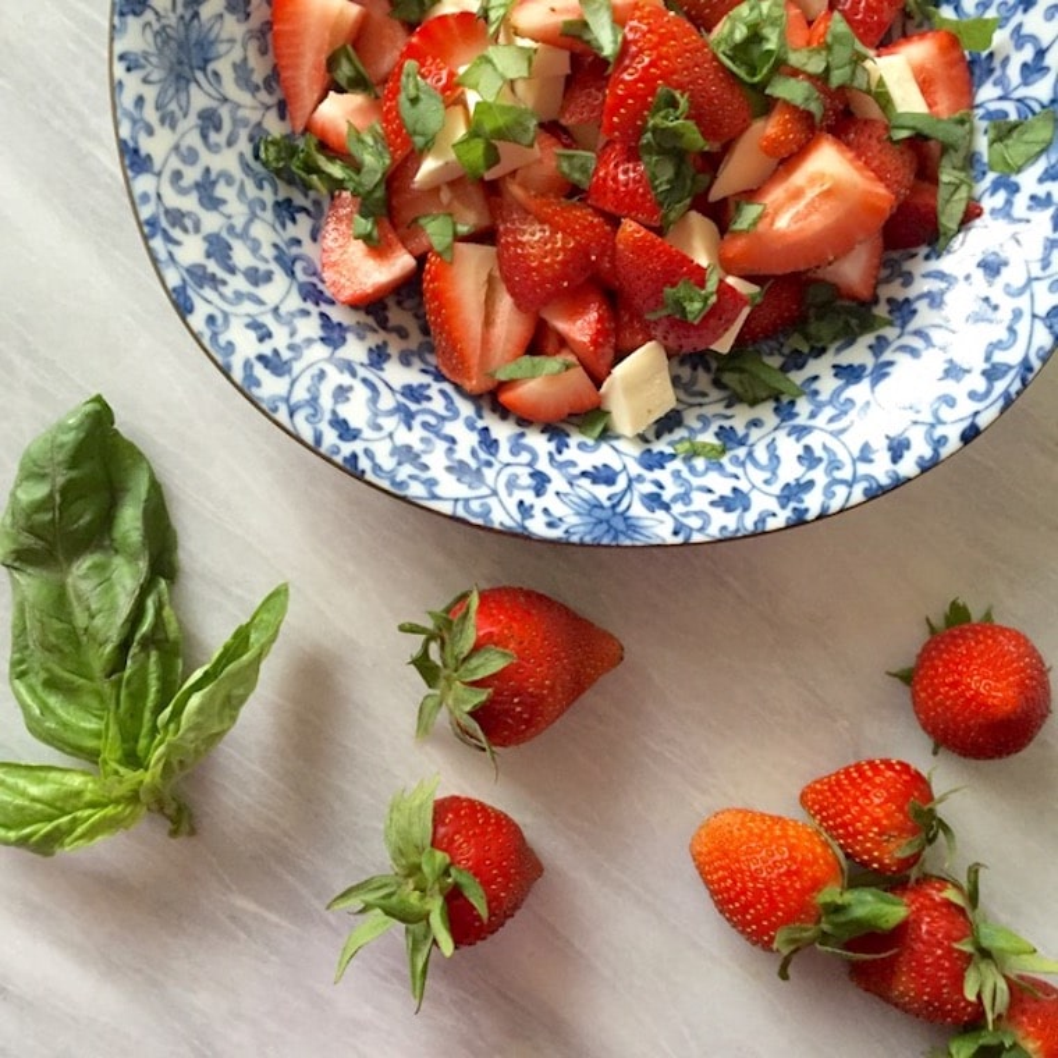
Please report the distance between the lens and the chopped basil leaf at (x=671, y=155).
36.6 cm
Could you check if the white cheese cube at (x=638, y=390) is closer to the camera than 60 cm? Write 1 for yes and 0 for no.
1
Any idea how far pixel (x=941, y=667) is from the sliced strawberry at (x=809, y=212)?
10.4 cm
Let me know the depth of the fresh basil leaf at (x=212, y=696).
38.4 cm
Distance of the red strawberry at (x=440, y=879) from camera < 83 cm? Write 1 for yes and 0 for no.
1
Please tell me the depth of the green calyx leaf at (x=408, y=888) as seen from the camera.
38.9 cm
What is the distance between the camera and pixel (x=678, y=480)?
37.2 cm
